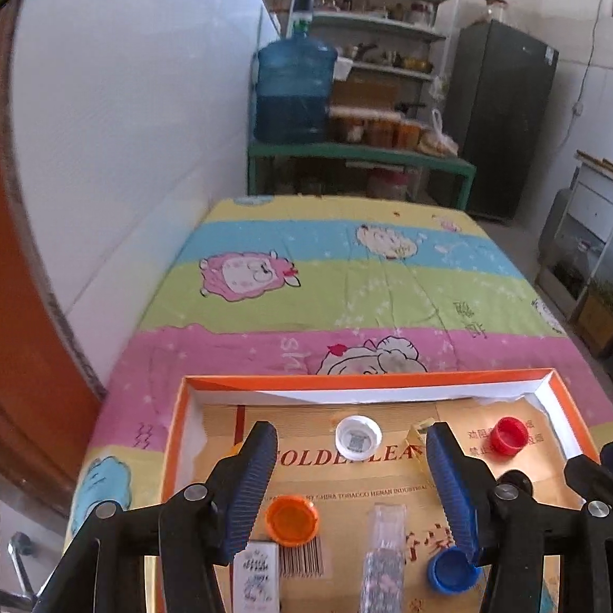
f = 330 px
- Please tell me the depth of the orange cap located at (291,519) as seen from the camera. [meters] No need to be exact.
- 0.16 m
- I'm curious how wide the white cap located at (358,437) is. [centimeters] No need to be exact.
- 3 cm
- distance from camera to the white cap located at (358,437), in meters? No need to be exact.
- 0.21 m
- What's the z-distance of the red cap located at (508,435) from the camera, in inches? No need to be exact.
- 9 in
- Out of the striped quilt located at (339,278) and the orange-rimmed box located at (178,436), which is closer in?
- the orange-rimmed box
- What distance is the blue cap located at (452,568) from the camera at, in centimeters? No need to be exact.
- 15 cm
